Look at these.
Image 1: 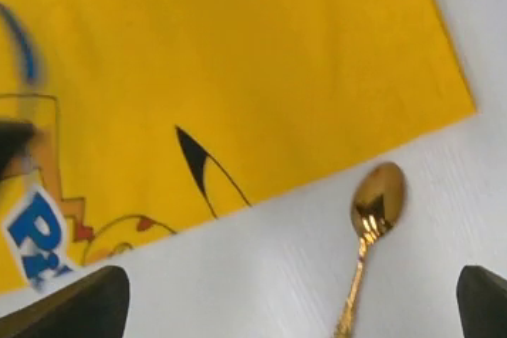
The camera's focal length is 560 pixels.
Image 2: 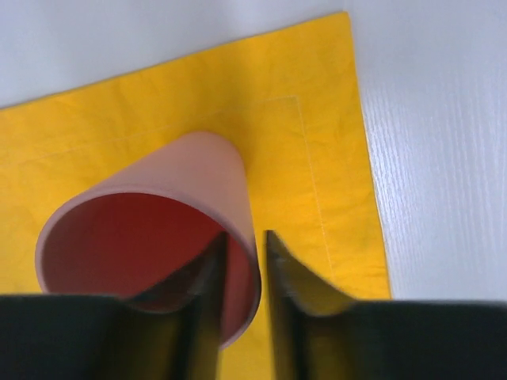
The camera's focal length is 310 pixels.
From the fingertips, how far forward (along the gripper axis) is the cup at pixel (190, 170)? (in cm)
1.6 cm
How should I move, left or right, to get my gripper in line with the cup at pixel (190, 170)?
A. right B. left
B.
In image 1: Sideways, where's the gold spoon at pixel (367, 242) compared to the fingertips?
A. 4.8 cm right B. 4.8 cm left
A.
